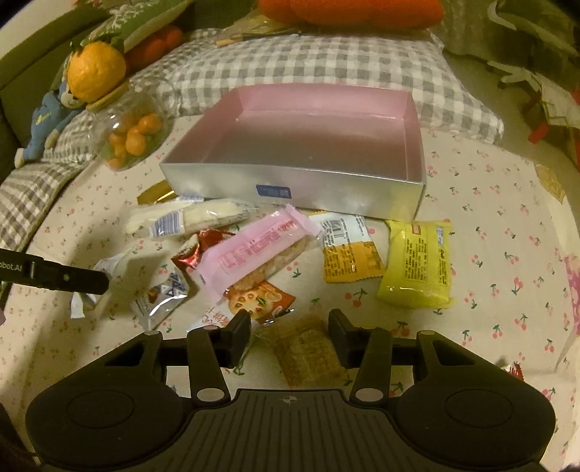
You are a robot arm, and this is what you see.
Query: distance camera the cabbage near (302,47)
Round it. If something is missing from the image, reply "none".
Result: none
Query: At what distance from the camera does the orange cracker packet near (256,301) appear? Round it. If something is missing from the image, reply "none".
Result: 0.20 meters.
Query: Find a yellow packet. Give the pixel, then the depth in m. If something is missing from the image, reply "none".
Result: (417,263), 0.18 meters
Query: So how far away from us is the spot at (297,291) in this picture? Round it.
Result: 0.21 meters.
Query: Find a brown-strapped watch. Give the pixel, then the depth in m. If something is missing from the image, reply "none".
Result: none
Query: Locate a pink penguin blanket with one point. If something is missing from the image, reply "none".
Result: none
